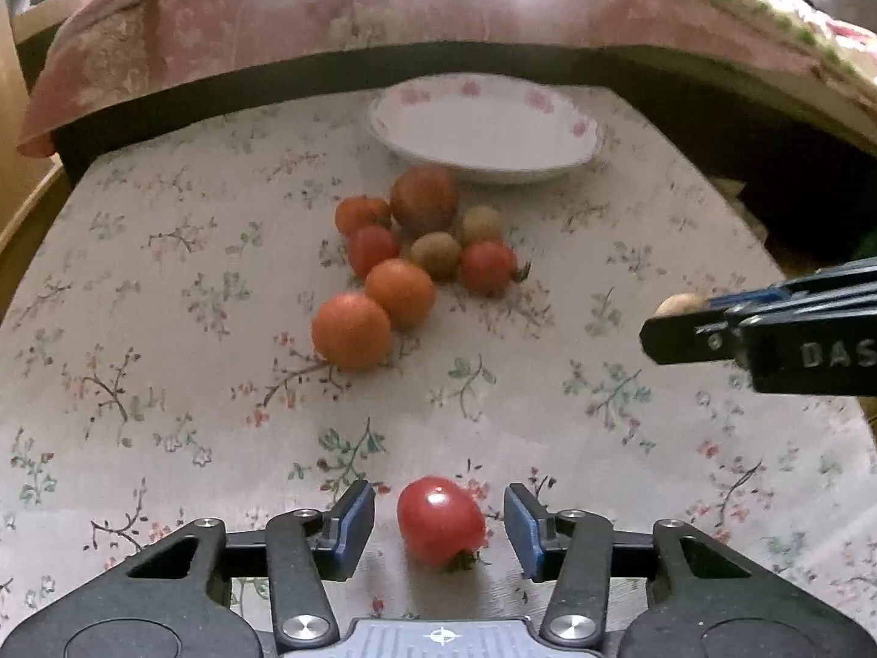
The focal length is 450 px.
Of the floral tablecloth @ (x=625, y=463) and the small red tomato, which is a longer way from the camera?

the floral tablecloth

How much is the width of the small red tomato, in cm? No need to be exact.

3 cm

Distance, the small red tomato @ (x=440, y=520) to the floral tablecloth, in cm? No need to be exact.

10 cm

